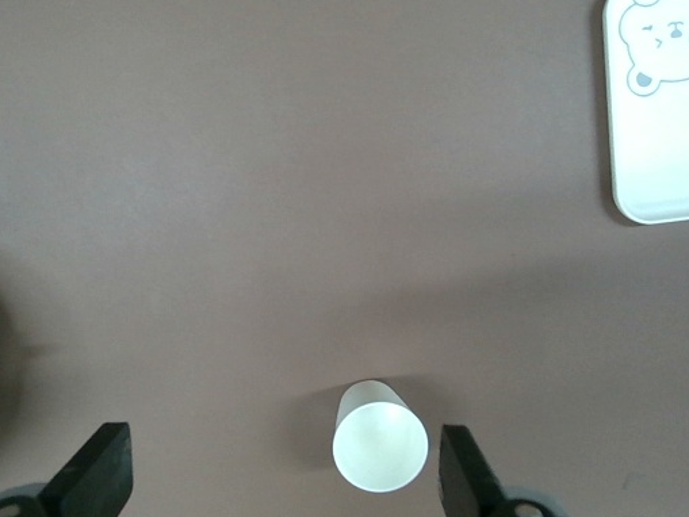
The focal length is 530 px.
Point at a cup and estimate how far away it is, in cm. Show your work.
Position in the image: (382, 439)
Opposite edges: (340, 470), (408, 409)
Apparent span = √((408 − 340)² + (470 − 409)²) = 91 px
Actual span ≈ 7.3 cm
Depth = focal length × actual span ÷ apparent span = 530 × 7.3 ÷ 91 = 42.5 cm
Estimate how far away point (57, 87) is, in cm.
47.1
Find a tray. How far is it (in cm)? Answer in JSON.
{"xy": [676, 22], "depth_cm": 46.9}
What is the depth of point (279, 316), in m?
0.50
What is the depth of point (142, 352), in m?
0.50
